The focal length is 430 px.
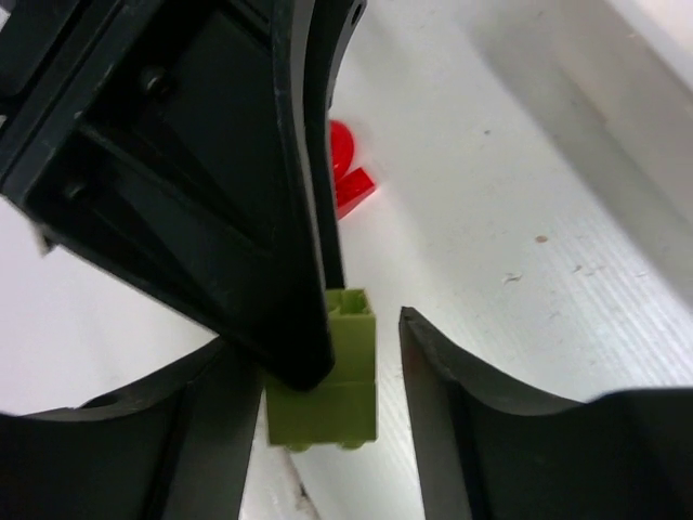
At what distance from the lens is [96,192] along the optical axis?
9.8 cm

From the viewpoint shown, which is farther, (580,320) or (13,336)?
(13,336)

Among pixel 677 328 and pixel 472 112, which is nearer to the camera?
pixel 677 328

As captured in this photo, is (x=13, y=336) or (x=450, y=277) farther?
(x=13, y=336)

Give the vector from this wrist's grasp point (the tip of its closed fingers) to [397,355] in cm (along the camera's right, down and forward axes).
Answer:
(3.5, 3.8, 11.4)

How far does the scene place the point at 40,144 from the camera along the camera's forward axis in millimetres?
85

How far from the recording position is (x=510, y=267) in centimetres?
24.4

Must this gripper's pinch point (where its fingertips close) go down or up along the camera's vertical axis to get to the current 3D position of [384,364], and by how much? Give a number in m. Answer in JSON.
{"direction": "down", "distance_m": 0.044}

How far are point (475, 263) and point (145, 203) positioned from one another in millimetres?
194

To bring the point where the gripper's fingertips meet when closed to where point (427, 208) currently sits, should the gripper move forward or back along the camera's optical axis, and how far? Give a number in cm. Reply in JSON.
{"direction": "forward", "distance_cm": 11.2}

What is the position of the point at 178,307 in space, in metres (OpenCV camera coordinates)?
(-0.040, 0.010, 0.101)

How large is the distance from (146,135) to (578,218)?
0.221m

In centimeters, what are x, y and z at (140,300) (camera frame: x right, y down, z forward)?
(-16.0, 2.9, 32.6)

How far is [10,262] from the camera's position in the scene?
0.372 meters

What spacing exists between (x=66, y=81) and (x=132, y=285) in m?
0.043

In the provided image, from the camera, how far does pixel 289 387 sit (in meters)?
0.113

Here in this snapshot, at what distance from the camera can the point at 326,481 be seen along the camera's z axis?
274 mm

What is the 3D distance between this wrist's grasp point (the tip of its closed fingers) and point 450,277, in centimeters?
12.5

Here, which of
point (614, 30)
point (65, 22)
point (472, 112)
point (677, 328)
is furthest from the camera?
point (472, 112)

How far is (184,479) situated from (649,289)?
0.783 ft

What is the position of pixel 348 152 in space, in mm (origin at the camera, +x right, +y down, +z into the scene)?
(0, -70, 269)

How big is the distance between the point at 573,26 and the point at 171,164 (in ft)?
0.623

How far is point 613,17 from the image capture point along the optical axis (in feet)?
0.505

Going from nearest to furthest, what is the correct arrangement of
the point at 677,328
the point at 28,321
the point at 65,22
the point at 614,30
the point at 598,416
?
the point at 598,416 → the point at 65,22 → the point at 614,30 → the point at 677,328 → the point at 28,321

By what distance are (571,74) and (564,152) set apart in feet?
0.137

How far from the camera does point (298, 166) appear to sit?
9.4cm

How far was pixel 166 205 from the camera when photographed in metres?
0.100
